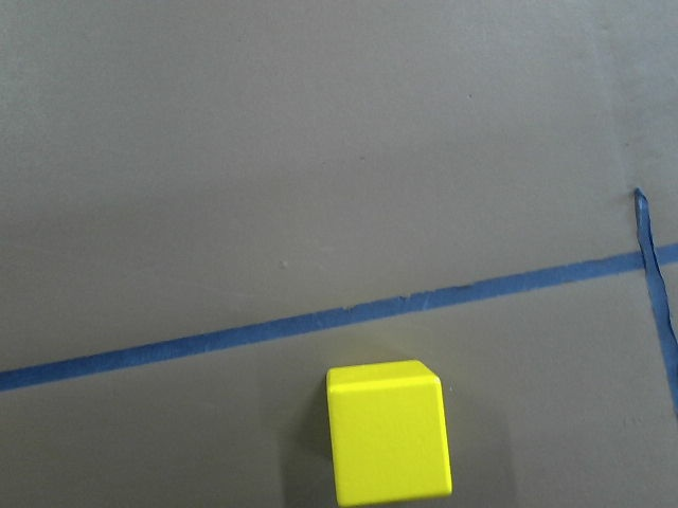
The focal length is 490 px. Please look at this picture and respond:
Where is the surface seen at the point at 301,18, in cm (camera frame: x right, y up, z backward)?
(-2.1, 13.0, -26.8)

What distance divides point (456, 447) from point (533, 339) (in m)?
0.068

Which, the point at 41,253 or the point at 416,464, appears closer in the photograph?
the point at 416,464

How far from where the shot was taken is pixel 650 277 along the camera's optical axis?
0.261m

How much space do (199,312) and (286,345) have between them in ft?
0.158

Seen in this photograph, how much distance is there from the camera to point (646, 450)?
0.834 feet

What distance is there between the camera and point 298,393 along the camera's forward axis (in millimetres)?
252

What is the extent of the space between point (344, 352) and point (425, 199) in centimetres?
9.1

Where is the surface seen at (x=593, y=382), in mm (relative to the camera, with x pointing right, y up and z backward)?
(132, -65, -255)

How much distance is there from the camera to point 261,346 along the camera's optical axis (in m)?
0.254

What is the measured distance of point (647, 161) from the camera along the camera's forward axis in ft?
0.876

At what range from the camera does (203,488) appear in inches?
9.80

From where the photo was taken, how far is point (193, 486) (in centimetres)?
24.9

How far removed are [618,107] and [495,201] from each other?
3.45 inches

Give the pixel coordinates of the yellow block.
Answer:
(389,432)

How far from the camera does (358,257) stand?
25.8cm

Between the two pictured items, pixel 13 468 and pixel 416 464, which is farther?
pixel 13 468
